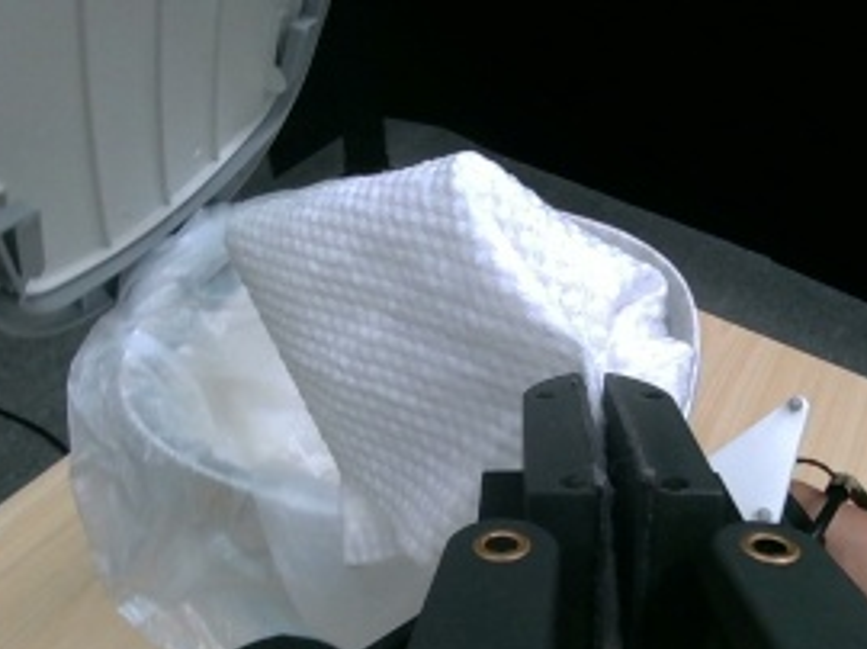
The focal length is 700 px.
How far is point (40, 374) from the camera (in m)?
1.47
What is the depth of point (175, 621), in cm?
27.1
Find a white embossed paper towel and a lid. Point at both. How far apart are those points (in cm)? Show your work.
White embossed paper towel: pixel (441, 297), depth ≈ 13.3 cm
Lid: pixel (88, 114), depth ≈ 20.4 cm
Offset across the image ≈ 13.0 cm
Depth offset = 20.4 − 13.3 = 7.1 cm
Total distance = √(offset across the image² + depth offset²) = √(13.0² + 7.1²) = 14.8 cm
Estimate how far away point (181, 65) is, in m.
0.24
